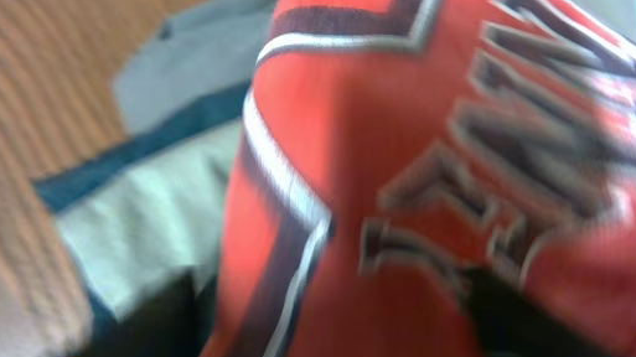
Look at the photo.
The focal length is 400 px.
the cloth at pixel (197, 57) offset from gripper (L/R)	left: 78mm
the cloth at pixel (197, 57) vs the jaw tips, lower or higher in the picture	higher
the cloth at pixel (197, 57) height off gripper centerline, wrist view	up: 16mm
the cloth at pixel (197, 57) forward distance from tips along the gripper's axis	153mm
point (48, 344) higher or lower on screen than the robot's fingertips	lower
